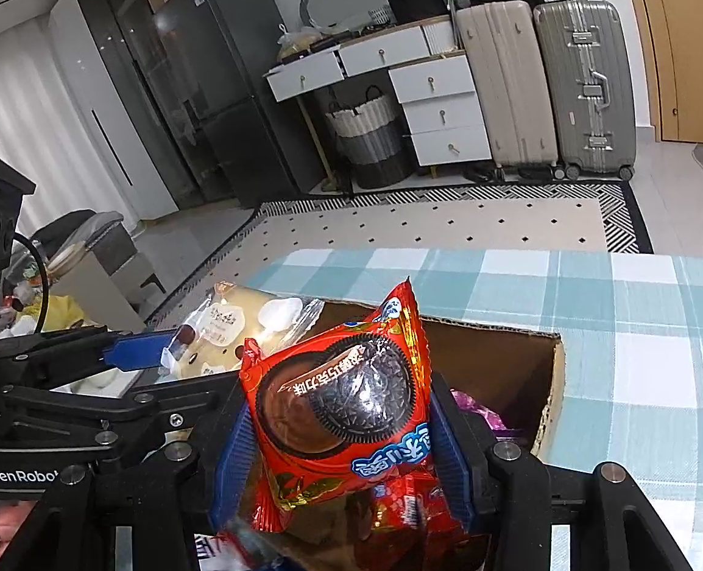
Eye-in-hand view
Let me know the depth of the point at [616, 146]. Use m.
about 1.260 meters
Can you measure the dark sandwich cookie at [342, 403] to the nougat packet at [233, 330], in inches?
about 2.9 inches
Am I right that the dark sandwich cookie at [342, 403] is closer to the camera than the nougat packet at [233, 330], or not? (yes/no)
yes
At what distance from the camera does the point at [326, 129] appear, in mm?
about 2138 millimeters
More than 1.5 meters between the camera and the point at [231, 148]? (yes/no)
yes
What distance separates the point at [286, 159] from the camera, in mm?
about 2220 millimeters
